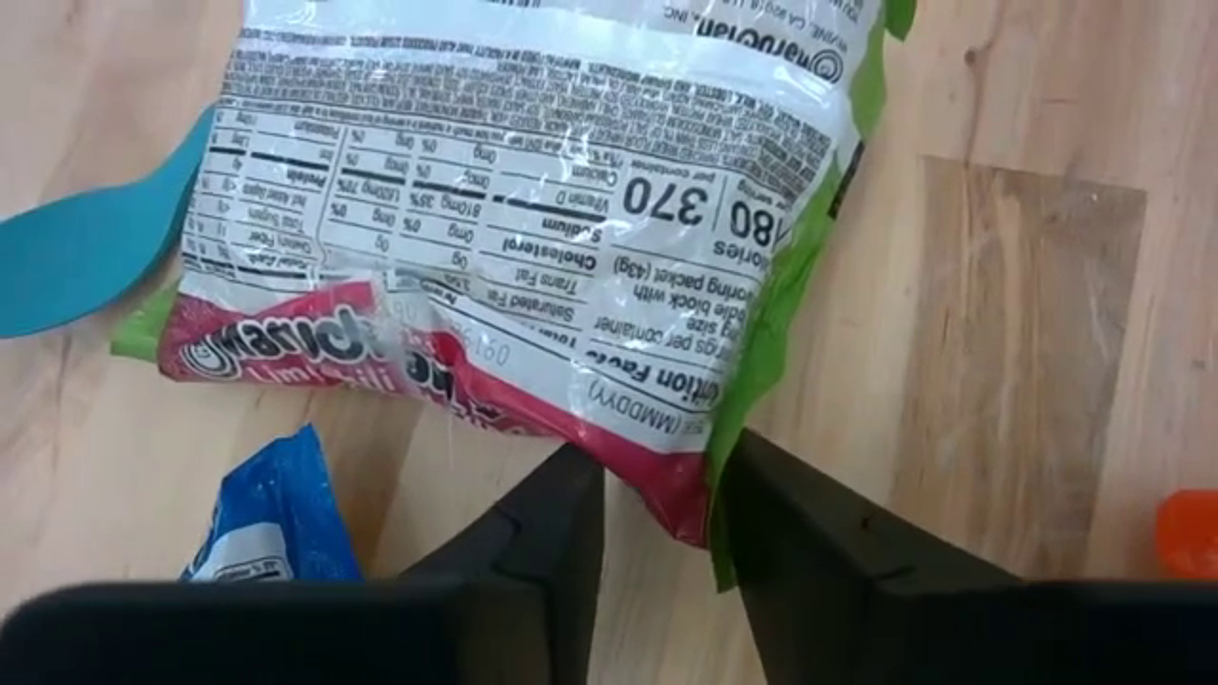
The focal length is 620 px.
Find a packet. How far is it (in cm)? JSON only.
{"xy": [518, 191], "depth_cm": 9.7}
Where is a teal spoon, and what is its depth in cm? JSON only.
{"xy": [82, 246], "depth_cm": 15.2}
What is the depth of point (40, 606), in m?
0.034
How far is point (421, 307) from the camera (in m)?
0.101
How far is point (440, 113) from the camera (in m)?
0.101
